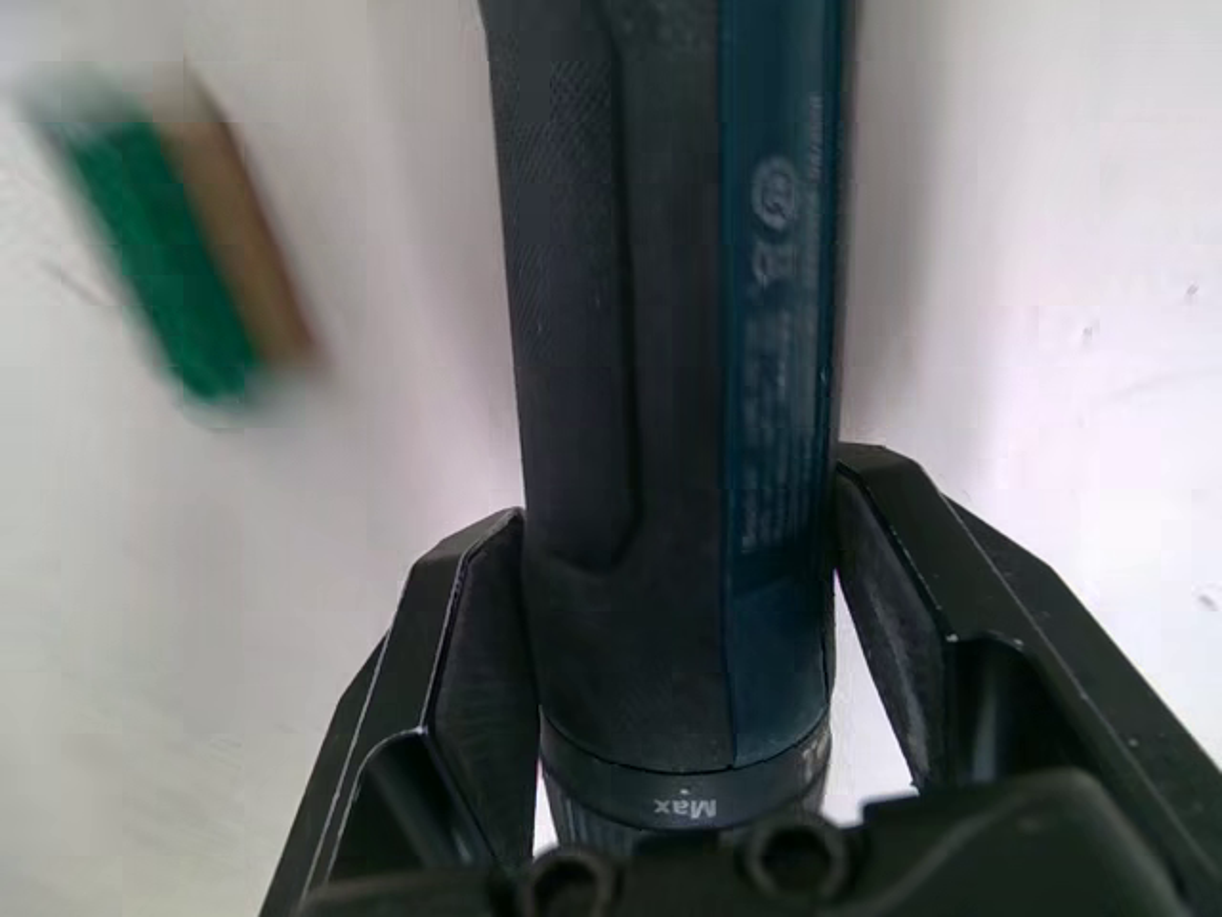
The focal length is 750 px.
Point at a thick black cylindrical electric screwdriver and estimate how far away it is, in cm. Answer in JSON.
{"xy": [669, 128], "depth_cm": 6.3}
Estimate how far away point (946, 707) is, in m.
0.064
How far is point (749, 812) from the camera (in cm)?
8.5
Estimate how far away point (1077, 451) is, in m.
0.111
